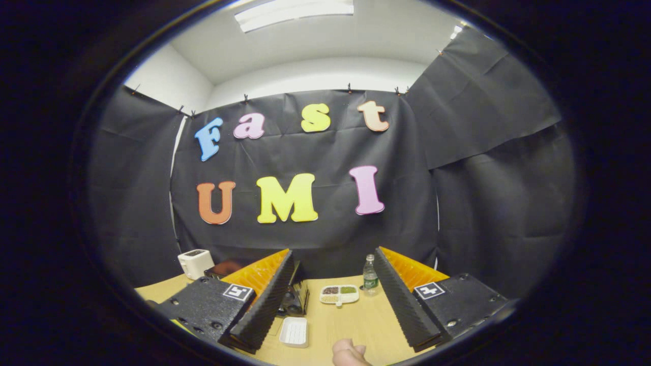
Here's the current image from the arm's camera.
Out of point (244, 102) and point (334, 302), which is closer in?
Point (334, 302), by the look of it.
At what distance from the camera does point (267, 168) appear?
96.2 cm from the camera.
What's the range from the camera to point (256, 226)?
Roughly 87.2 cm from the viewpoint.
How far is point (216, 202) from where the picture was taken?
Depth: 86.0 cm.
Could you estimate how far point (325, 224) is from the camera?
Estimated at 89.7 cm.
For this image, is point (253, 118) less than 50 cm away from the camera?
No
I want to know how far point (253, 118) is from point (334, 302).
About 130.7 cm apart.
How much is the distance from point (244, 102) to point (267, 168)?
Around 69.6 cm, point to point.
